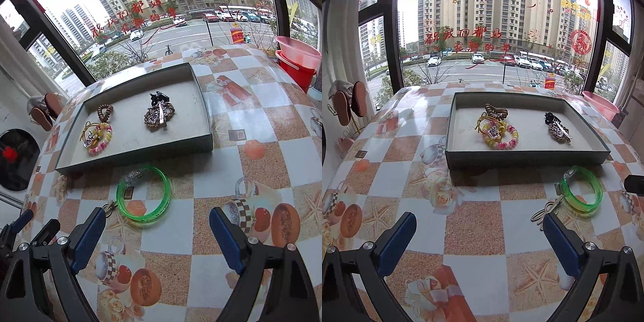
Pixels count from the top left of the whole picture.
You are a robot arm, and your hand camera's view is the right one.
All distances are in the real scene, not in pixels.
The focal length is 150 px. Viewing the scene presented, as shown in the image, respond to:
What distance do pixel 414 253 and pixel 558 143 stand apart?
284 millimetres

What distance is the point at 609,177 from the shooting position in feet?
0.698

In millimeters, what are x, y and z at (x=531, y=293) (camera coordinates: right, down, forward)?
(50, 130, 103)

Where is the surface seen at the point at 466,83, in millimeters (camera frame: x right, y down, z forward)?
(-57, -275, 490)

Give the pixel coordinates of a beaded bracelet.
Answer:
(513, 140)

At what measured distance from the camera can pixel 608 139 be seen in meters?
0.297

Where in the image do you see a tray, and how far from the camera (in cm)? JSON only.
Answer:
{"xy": [527, 154], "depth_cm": 19.7}

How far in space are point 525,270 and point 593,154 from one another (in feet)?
0.681

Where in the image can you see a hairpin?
(546,210)

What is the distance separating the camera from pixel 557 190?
19.4 cm

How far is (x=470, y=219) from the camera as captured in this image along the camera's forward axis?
162mm

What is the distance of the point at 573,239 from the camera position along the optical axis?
0.069 meters

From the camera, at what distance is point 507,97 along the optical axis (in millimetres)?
342

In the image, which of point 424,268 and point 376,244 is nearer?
point 376,244

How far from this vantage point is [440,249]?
5.31 inches

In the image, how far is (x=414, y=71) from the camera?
3.306 ft

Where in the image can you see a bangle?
(582, 191)

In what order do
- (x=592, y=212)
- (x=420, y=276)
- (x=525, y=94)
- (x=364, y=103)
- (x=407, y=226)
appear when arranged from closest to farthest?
(x=407, y=226) → (x=420, y=276) → (x=592, y=212) → (x=525, y=94) → (x=364, y=103)

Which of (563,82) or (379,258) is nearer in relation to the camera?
(379,258)

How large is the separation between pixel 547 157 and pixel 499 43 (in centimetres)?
113.4

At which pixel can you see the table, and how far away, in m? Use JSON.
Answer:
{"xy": [472, 230], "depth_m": 0.153}

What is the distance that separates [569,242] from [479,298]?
0.340ft
